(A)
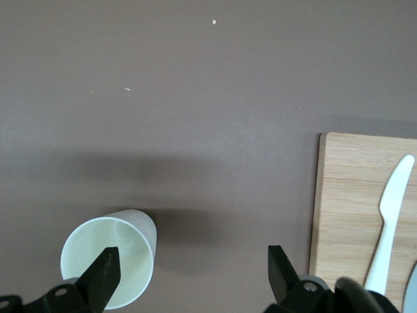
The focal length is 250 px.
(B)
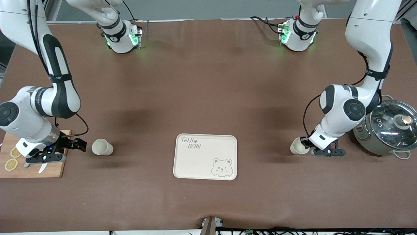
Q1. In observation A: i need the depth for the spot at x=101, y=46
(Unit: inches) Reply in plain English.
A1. Close to 11.2 inches.

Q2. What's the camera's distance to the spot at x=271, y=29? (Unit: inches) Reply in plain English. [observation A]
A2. Roughly 11.6 inches from the viewpoint.

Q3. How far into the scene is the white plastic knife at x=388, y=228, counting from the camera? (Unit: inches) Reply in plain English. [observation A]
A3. About 11.1 inches from the camera.

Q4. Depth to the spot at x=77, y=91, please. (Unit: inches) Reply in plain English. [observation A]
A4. 11.1 inches from the camera.

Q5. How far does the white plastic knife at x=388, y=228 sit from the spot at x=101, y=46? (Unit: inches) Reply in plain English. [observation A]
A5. About 15.1 inches, straight-line.

